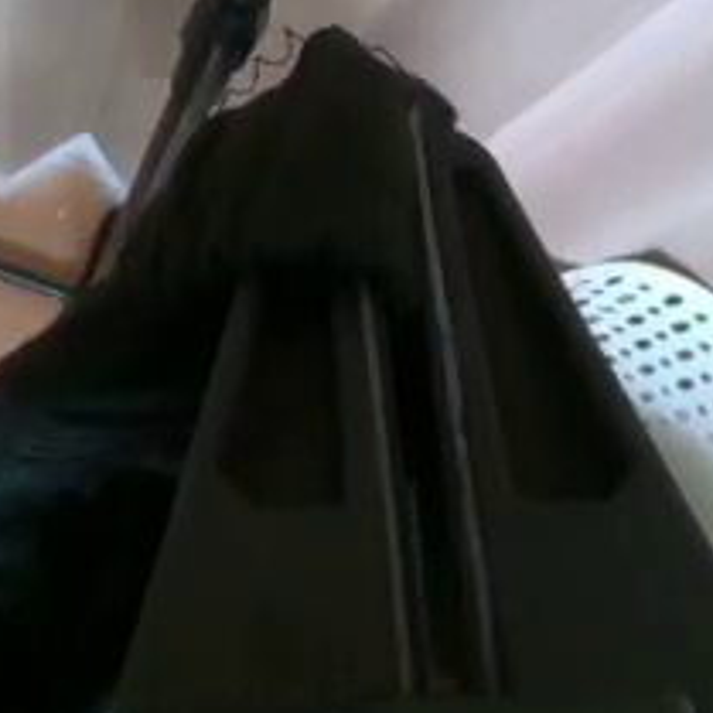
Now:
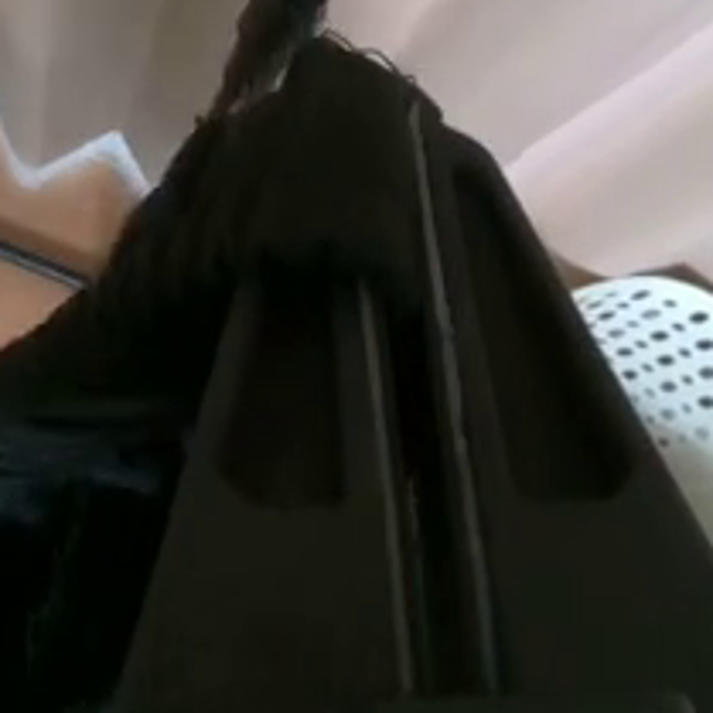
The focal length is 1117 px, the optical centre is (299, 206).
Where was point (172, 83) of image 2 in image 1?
[133, 86]
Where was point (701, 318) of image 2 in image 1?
[675, 301]
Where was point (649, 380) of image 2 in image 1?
[628, 364]
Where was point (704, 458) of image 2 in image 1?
[685, 440]
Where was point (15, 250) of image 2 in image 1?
out of view
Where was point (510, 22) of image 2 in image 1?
[469, 12]
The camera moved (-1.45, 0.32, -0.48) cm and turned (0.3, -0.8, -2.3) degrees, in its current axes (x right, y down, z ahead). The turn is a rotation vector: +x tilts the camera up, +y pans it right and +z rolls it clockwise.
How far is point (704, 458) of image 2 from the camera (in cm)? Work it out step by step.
In image 1: (685, 440)
Lens distortion: small
Corrected for the turn = (685, 440) rotated by (-0.3, 0.8, 2.3) degrees = (693, 463)
Shift in x = 693 - 704 = -11 px
Pixels from centre = 693 - 299 = 394 px
Depth = (focal length * move right - pixels from centre * move ahead) / shift = (1117 * (-1.45) - 394 * (-0.48)) / (-11) = (-1619.65 - (-189.12)) / (-11) = -1430.53 / (-11) = 130.0 cm
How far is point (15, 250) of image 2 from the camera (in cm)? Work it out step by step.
In image 1: out of view, so can't triangulate
Depth ~ 126.5 cm
